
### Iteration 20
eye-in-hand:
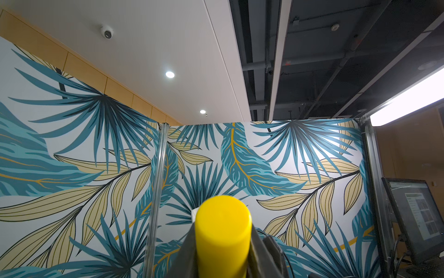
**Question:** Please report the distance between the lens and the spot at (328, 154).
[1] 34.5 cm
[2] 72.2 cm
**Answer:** 2

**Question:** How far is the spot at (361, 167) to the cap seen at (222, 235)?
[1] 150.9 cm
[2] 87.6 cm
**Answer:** 2

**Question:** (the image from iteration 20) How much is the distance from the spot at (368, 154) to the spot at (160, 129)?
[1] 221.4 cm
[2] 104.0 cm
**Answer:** 2

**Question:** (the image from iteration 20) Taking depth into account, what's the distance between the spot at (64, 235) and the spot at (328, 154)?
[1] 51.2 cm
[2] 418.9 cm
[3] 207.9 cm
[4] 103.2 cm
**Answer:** 4


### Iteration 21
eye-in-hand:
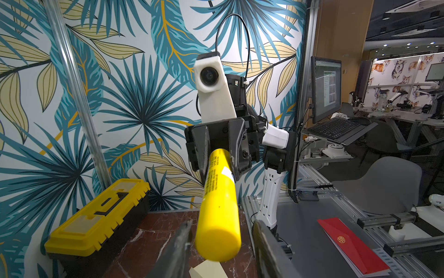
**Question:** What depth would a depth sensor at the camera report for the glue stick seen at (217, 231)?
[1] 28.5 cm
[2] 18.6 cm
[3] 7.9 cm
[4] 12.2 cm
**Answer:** 3

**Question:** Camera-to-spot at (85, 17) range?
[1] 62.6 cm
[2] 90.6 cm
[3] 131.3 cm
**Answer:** 1

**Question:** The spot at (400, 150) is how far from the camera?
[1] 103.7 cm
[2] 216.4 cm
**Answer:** 2


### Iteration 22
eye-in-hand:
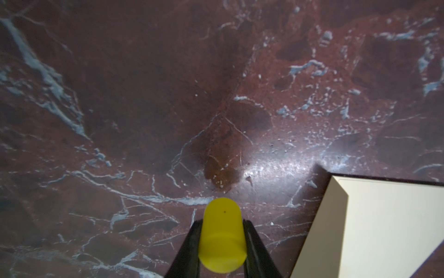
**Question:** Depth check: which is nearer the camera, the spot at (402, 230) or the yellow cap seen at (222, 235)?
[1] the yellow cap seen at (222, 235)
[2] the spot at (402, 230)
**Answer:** 1

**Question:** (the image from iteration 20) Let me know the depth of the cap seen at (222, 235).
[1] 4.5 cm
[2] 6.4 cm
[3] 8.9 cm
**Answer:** 2


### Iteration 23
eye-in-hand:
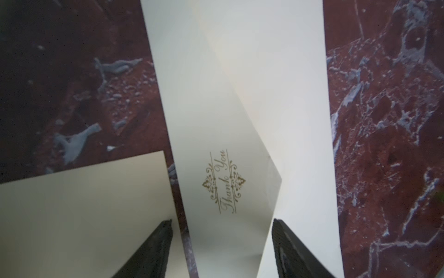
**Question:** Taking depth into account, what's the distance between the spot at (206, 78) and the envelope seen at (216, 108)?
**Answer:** 1.8 cm.

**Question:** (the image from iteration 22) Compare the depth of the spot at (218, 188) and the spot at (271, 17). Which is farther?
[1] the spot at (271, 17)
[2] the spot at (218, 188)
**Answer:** 2

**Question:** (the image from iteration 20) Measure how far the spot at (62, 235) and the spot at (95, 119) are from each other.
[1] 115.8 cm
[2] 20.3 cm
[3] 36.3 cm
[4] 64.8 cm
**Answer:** 3

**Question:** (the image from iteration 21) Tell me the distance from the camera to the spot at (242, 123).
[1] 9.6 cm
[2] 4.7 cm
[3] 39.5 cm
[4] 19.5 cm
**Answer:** 4

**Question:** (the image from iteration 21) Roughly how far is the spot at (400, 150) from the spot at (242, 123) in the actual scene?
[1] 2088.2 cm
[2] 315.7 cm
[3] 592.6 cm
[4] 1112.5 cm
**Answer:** 2

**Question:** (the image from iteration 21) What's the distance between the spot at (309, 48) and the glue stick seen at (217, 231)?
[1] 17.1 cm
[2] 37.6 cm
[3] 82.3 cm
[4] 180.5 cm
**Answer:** 3

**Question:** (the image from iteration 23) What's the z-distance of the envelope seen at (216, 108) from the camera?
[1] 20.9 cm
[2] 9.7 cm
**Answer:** 2

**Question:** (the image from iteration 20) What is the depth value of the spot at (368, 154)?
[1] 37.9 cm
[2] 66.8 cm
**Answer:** 2

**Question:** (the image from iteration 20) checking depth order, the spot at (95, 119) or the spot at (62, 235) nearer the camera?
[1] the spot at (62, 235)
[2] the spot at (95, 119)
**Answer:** 1

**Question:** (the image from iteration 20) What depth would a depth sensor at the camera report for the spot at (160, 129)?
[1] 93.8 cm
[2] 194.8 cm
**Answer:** 1

